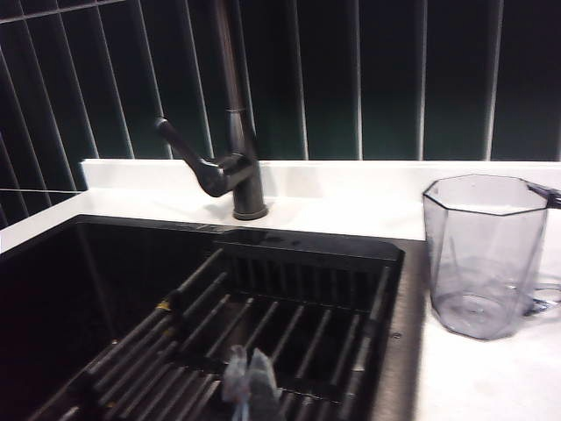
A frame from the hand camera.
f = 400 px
1. Between the mug and the slatted rack, what's closest to the camera?
The mug.
2. Give me a length estimate for the mug.
About 11.9 cm.
